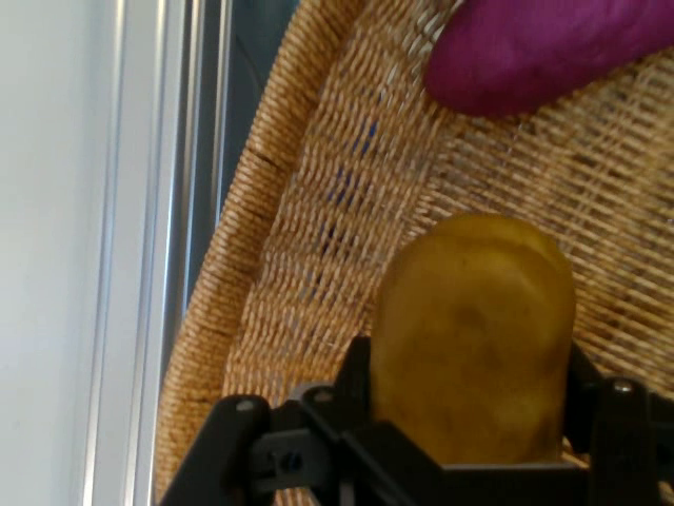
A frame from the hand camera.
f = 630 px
Q: Range to the yellow-brown potato at (x=474, y=328) in inches? Tell me briefly.
A: Approximately 5.8 inches.
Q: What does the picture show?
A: A black gripper holds a yellow-brown, potato-like object over a woven basket that also has a purple object in it, beside a silvery metal surface.
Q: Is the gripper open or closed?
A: Closed around an object
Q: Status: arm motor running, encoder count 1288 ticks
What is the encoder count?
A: 1288 ticks
Q: Pick the farther one: the point at (x=478, y=412) or the point at (x=193, y=208). Answer in a sentence.
A: The point at (x=193, y=208) sits farther back.
